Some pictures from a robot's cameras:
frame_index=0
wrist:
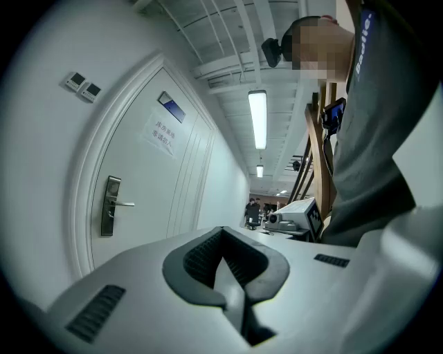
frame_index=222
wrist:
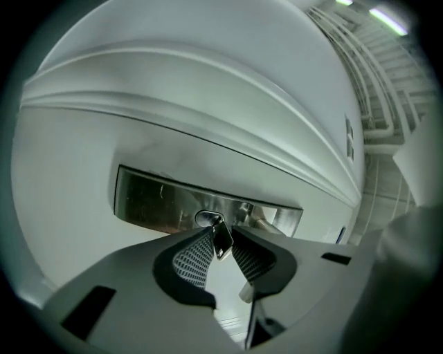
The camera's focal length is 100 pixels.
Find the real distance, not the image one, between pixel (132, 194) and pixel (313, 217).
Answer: 0.40 m
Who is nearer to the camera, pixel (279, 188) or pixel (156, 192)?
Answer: Pixel (156, 192)
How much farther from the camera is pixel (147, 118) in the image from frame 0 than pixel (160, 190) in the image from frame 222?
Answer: 0.45 m
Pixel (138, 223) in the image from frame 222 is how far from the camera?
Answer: 0.11 m
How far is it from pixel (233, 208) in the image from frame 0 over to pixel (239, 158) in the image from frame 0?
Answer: 1.36 m
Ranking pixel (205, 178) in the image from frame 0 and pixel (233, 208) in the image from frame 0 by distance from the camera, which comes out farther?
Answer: Pixel (233, 208) in the image from frame 0
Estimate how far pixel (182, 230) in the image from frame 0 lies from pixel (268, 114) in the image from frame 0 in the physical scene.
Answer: 2.04 m
